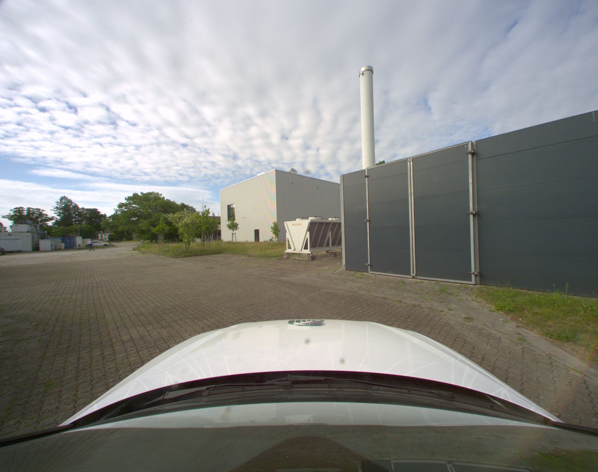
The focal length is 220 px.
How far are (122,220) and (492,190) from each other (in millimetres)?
86230

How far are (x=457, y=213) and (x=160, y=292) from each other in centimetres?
888

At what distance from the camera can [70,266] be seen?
15.2 metres

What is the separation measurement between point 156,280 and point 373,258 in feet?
28.4

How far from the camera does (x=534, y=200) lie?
5098 mm

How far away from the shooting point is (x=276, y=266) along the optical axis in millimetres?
11891

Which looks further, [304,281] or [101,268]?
[101,268]

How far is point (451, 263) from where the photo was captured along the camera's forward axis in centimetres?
616

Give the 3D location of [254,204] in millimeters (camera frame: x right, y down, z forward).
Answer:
(-10837, -6577, 49776)

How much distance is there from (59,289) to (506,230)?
1395 centimetres

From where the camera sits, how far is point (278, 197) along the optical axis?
1752 inches

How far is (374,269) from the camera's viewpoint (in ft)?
25.7

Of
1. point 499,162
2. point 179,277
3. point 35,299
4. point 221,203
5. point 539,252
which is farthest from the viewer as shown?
point 221,203

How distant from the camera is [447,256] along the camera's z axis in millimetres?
6223

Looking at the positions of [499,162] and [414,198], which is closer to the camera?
[499,162]

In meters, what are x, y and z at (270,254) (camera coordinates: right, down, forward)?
(-2.66, 1.56, 18.15)

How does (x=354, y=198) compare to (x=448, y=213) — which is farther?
(x=354, y=198)

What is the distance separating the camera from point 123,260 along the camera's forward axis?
18803 mm

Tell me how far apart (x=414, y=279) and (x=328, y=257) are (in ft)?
25.6

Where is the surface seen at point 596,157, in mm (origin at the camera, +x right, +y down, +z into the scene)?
(5840, -1514, 4454)

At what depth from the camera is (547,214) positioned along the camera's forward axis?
16.3ft

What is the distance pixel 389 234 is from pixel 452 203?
78.2 inches

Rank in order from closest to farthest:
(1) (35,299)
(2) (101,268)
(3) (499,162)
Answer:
(3) (499,162) → (1) (35,299) → (2) (101,268)
